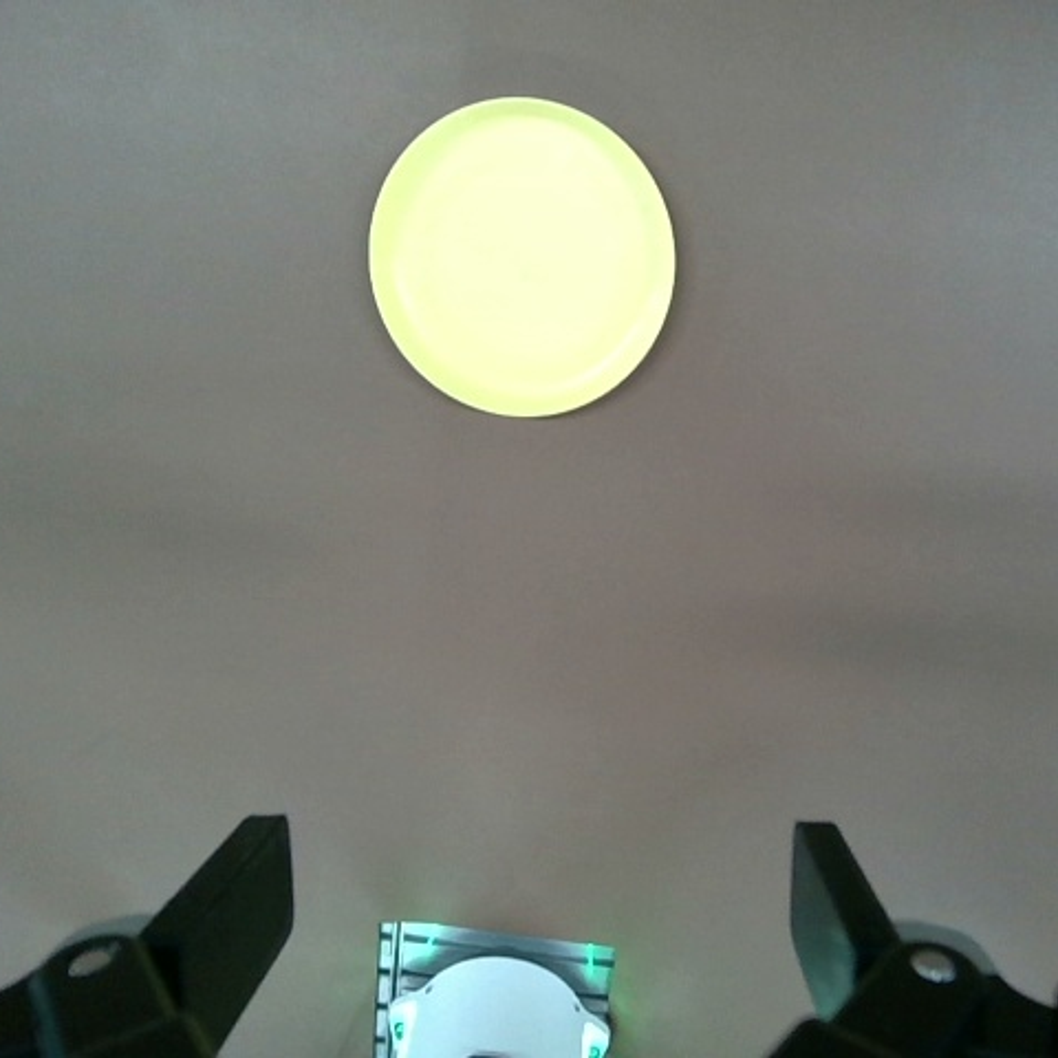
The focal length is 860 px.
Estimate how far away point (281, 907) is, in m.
0.146
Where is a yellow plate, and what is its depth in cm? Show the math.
Position in the image: (525, 258)
Edges: (522, 98), (522, 417)
Size in pixels = 417 - 98 = 319 px
Physical size ≈ 18.7 cm
Depth = focal length × physical size / size in pixels = 860 × 18.7 / 319 = 50.4 cm
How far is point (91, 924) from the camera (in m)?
0.699
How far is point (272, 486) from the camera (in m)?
0.577
